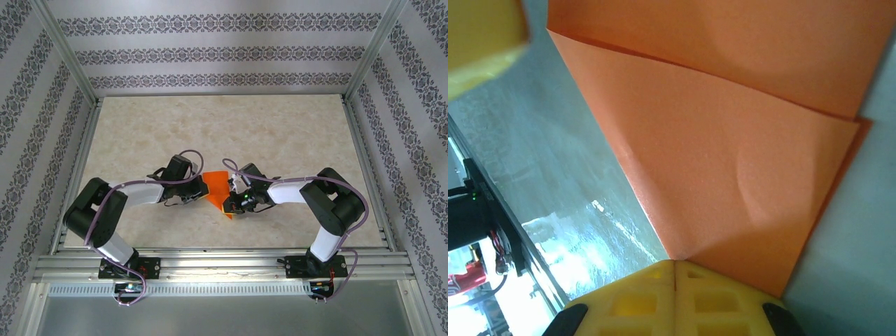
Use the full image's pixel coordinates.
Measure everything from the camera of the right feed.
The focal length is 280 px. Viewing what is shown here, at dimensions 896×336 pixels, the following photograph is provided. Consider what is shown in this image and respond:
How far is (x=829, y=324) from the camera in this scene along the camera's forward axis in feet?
0.198

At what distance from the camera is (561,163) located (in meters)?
0.146

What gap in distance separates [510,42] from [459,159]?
0.527 m

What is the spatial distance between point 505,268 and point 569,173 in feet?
0.906

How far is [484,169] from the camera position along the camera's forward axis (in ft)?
1.126

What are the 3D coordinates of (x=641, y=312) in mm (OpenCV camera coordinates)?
(-8, 38, 73)

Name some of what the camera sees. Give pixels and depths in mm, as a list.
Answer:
- paper (729,154): 63 mm

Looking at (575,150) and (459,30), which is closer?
(459,30)

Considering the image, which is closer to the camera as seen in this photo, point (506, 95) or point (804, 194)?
point (804, 194)

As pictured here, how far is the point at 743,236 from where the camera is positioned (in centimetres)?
6.7

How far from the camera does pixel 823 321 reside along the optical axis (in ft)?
0.201

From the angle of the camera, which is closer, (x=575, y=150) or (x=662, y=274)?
(x=662, y=274)

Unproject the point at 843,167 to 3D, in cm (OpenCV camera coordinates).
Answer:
(3.1, -0.1, 4.9)

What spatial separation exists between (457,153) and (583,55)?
0.537 m

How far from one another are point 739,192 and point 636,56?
0.046 m

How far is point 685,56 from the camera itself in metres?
0.064

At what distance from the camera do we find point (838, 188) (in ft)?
0.166

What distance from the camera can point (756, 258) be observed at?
0.067 meters
